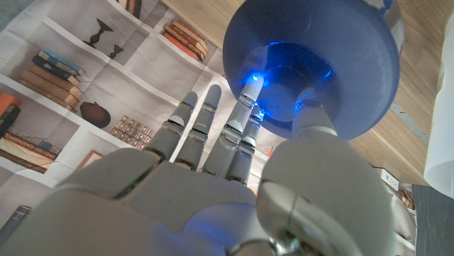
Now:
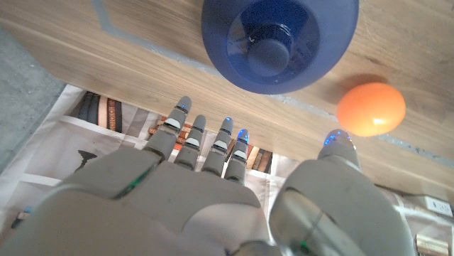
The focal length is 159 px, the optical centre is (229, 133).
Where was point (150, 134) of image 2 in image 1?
[165, 31]
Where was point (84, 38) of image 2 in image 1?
out of view
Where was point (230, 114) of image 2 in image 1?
hidden
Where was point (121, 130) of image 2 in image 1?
[139, 16]
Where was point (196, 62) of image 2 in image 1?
out of view
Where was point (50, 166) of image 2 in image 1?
[70, 22]
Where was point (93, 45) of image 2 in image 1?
out of view
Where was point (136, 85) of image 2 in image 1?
out of view
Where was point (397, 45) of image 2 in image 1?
out of view
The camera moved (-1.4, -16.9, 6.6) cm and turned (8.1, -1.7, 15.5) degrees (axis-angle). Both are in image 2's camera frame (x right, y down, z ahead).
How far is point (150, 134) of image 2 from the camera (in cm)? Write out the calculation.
In image 1: (165, 31)
Lens distortion: small, but non-square pixels can throw off triangulation
Estimated depth ≈ 48.4 cm
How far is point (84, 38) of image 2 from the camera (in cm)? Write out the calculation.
In image 1: out of view, so can't triangulate
Estimated depth ≈ 28.3 cm
